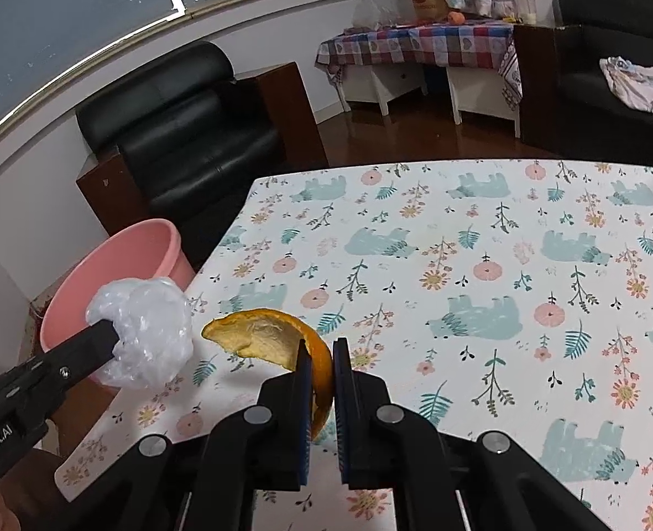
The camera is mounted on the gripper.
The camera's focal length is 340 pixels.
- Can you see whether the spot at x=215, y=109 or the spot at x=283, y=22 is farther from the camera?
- The spot at x=283, y=22.
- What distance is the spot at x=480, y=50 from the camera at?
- About 45.3 inches from the camera.
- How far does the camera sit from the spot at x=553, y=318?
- 7.7 inches or so.
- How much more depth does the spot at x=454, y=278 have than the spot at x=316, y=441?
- My estimate is 2.6 inches.
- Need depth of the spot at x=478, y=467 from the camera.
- Somewhere near 2.5 inches.
